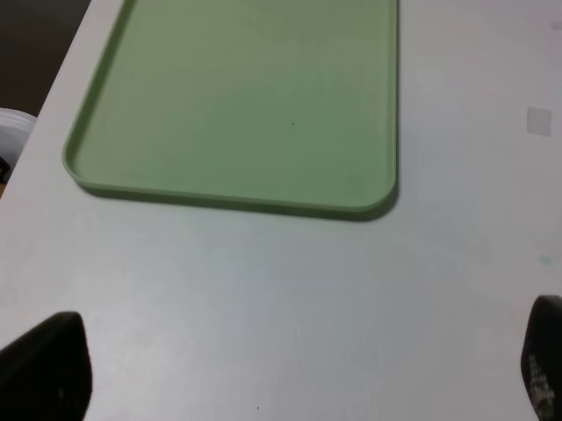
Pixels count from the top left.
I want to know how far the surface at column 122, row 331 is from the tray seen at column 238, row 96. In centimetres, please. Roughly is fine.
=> 22 cm
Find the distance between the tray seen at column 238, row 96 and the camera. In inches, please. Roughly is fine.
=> 18 in
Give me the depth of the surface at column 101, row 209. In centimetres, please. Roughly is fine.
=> 41 cm
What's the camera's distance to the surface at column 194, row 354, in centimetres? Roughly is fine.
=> 35 cm
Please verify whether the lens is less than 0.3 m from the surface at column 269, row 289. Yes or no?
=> No
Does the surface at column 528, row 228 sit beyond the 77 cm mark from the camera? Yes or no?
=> No
